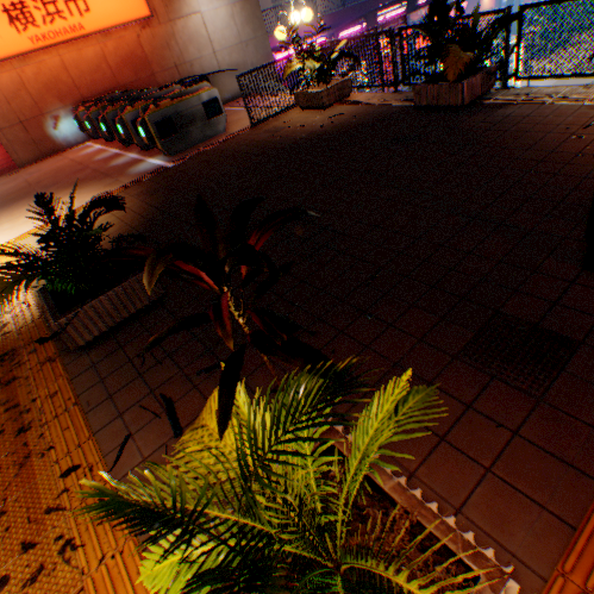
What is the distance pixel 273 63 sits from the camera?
29.9 feet

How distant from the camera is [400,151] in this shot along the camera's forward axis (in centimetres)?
597

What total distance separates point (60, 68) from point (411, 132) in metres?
13.7

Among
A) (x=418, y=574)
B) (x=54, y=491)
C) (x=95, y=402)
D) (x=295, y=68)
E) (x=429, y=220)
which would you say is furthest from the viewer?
(x=295, y=68)

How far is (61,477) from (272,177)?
204 inches

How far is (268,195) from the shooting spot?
5972 millimetres

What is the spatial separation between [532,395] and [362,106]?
7.97m

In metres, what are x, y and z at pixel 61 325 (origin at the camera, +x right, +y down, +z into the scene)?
(-2.30, 0.27, 3.74)

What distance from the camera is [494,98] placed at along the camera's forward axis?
6.74 m

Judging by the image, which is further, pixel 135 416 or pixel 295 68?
pixel 295 68

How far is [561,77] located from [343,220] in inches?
201

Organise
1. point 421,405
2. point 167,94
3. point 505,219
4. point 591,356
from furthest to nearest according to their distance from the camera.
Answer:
point 167,94 > point 505,219 > point 591,356 > point 421,405

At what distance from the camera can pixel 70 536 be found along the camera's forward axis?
8.11 feet

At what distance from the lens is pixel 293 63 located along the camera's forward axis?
893 cm

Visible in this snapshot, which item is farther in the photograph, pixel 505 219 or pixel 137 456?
pixel 505 219

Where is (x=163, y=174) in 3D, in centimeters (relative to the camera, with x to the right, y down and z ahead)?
(-297, -275, 847)

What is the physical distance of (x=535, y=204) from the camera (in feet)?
13.0

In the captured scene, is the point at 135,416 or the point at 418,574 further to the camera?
the point at 135,416

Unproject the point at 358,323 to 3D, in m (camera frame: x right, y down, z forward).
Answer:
(0.54, 0.22, 3.28)

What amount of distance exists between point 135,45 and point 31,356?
15193 millimetres

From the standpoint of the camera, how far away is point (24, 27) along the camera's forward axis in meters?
12.4

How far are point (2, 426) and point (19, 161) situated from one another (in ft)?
46.2

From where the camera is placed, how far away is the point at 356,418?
259cm
